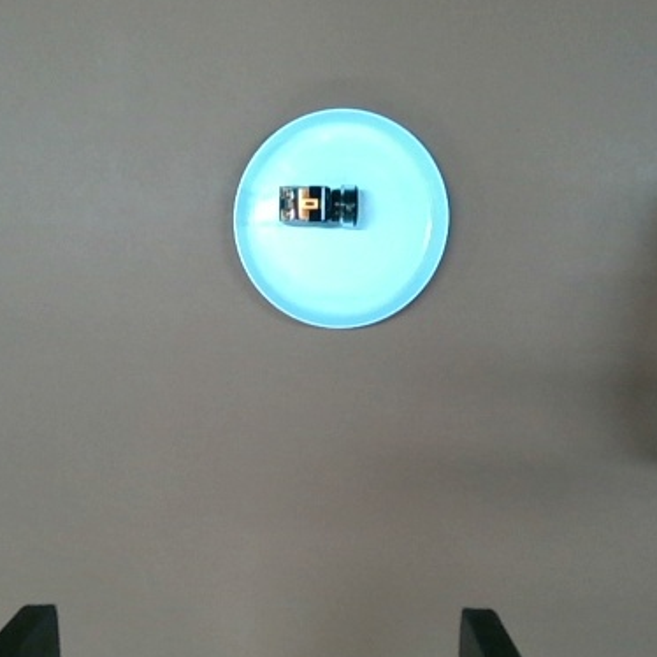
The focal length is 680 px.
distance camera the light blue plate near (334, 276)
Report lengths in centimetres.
60.7

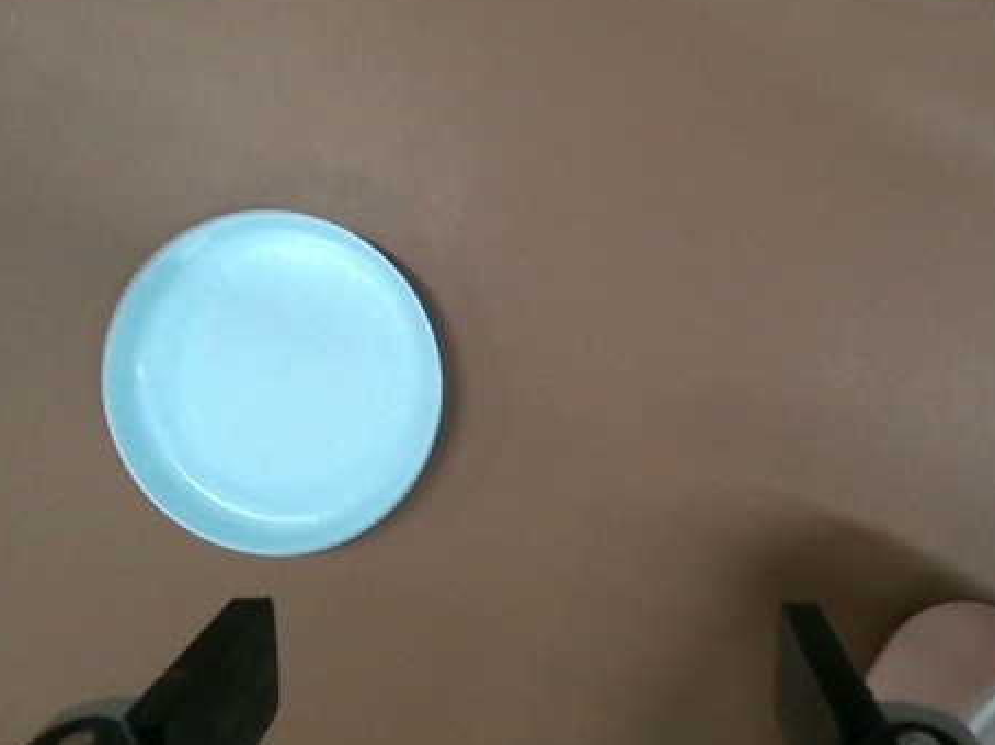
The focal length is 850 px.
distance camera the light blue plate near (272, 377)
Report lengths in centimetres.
46.6

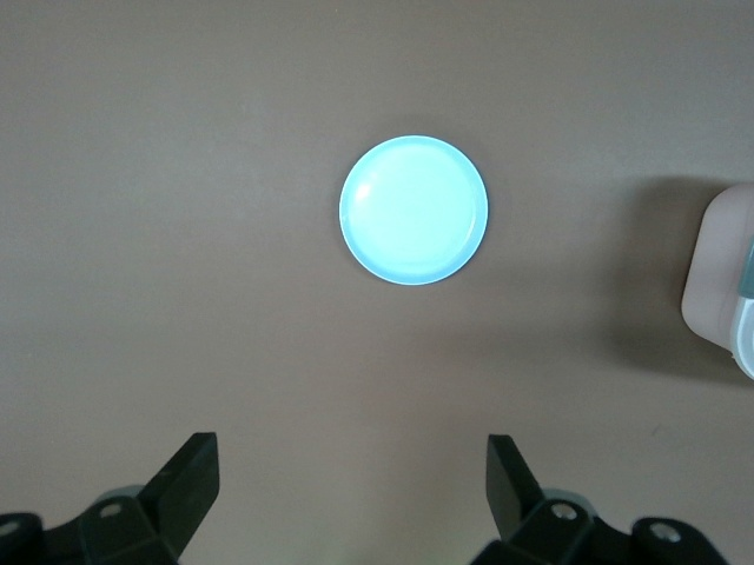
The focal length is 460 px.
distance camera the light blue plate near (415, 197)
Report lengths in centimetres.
57.8

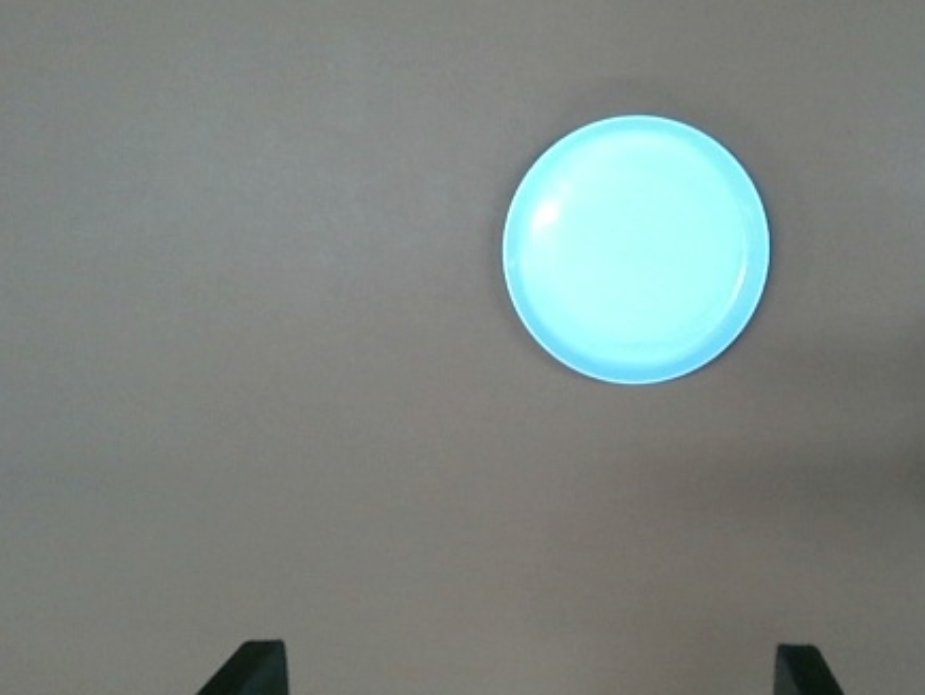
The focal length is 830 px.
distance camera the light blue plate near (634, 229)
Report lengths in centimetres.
58.3

